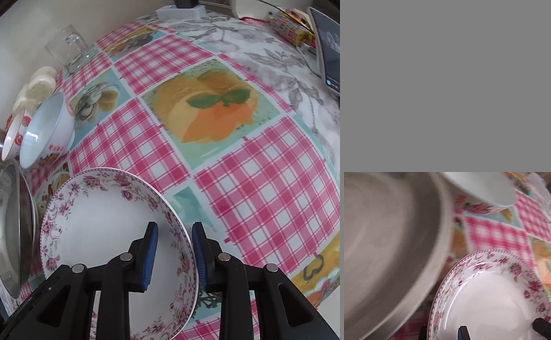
Is pixel <473, 199> more than 330 millimetres from where the picture was taken?
=> no
Is pixel <480, 172> more than 400 millimetres from where the picture was taken?
=> no
Is pixel <480, 303> more than 300 millimetres from where the picture was taken?
=> no
Is pixel <532, 225> more than 180 millimetres from where the picture was taken?
=> yes
Is pixel <424, 237> more than 82 millimetres from where the picture was taken?
=> yes
Is pixel <451, 180> more than 88 millimetres from where the picture was taken?
=> yes
